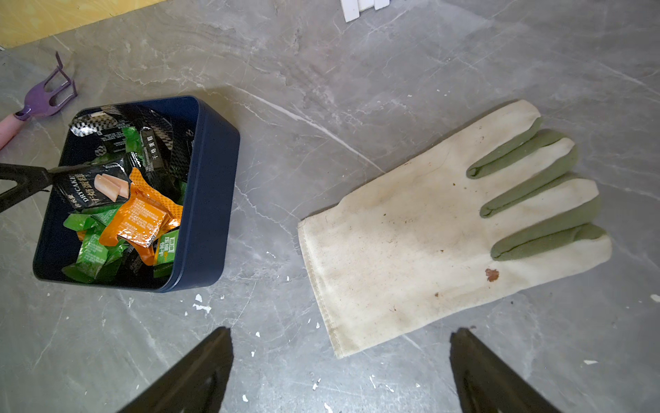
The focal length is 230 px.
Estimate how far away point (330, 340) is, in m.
0.224
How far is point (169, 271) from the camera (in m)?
0.256
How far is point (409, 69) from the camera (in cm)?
26.2
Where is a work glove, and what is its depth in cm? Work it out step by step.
Pixel: (410, 232)
Edges: (308, 272), (577, 176)
Apparent size = √((577 − 308)² + (272 − 176)²) = 286 px
Actual size ≈ 25.0 cm
Distance = focal length × actual size / apparent size = 230 × 25.0 / 286 = 20.1 cm
